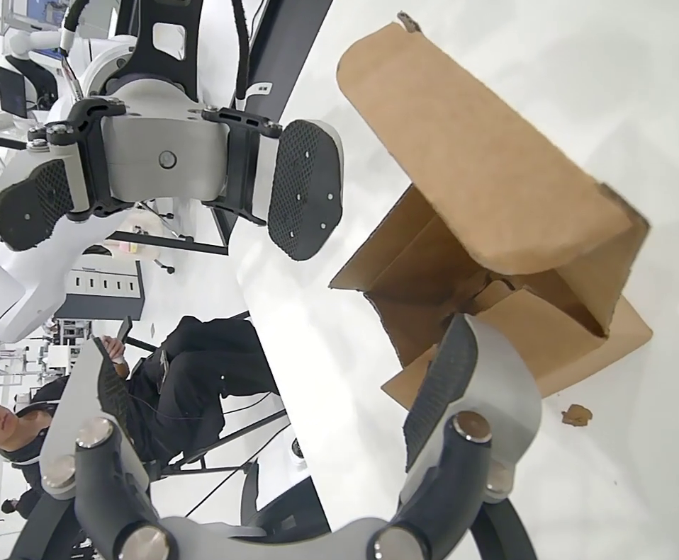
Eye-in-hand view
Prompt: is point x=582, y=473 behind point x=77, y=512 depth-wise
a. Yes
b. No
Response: a. Yes

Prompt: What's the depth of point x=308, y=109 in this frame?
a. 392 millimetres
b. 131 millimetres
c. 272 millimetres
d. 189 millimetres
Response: a. 392 millimetres

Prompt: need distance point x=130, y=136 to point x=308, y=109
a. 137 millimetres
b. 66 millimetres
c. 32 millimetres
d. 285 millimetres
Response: d. 285 millimetres

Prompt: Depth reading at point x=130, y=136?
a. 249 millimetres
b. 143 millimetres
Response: b. 143 millimetres

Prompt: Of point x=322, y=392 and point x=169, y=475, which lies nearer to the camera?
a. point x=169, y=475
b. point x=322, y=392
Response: b. point x=322, y=392

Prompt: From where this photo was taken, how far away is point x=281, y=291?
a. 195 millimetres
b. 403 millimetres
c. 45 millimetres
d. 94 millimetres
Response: b. 403 millimetres

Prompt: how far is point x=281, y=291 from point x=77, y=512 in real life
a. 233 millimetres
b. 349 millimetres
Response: b. 349 millimetres

